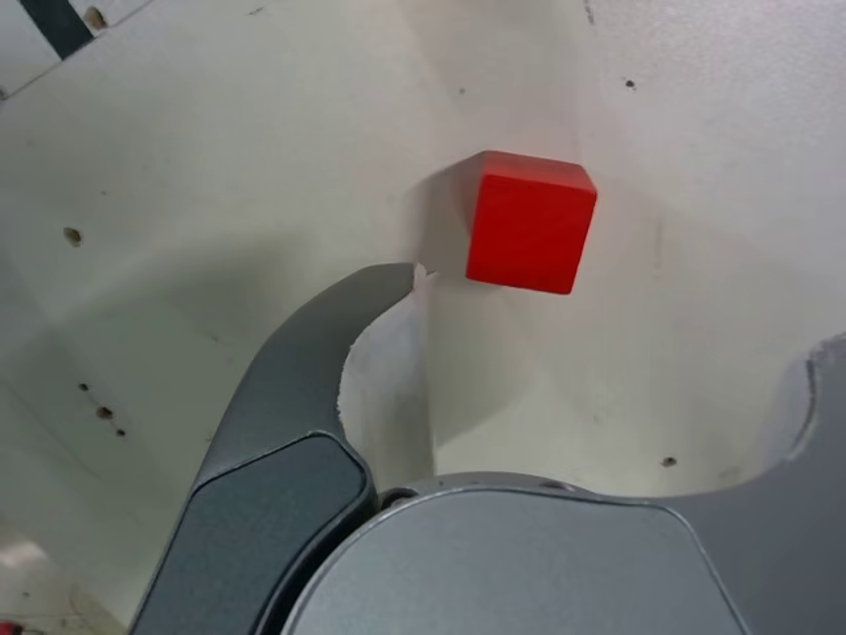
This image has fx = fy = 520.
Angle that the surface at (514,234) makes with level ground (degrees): 1 degree
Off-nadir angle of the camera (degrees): 30 degrees
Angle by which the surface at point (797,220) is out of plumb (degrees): 90 degrees
